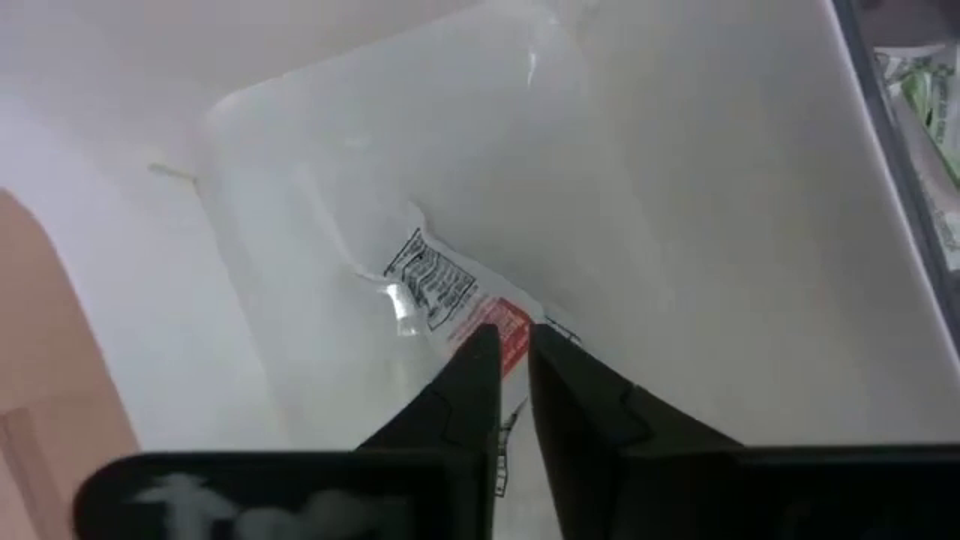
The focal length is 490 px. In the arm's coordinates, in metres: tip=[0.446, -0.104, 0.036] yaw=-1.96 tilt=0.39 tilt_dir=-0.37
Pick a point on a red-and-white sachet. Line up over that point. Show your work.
Red-and-white sachet: at (449, 300)
Spot straight below the gripper: (513, 334)
Gap right in the image ≈ -0.019 m
Gap up in the image ≈ 0.009 m
Image right, in the arm's axes = (cos(yaw), sin(yaw)) = (cos(-1.96), sin(-1.96)) = (-0.379, -0.925)
Image up, in the arm's axes = (-sin(yaw), cos(yaw)) = (0.925, -0.379)
Move = gap right × image right + gap up × image up = -0.019 × (-0.379, -0.925) + 0.009 × (0.925, -0.379) = (0.016, 0.014) m
Target = tip + move = (0.446, -0.104) + (0.016, 0.014) = (0.462, -0.090) m
Distance to move = √(0.016² + 0.014²) = 0.021 m
Lined up before the move (within 0.02 m)? 0.021 ≥ 0.02, so no
